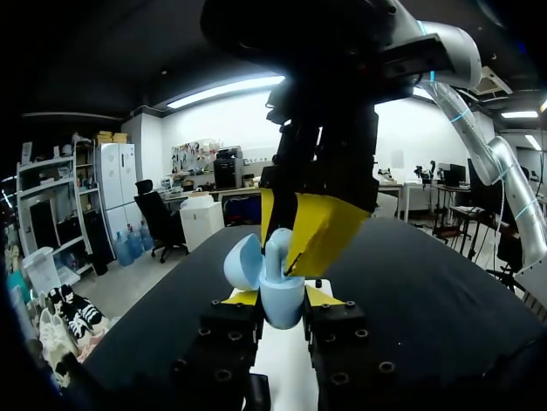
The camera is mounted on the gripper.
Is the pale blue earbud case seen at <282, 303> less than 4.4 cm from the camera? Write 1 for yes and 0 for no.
0
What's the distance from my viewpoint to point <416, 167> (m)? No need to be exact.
about 2.31 m
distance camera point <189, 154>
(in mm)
about 3205 mm
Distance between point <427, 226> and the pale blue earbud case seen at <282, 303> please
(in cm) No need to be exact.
about 348 cm
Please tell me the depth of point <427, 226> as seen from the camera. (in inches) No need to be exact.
about 92 in
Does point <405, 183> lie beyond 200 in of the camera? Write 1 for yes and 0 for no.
0
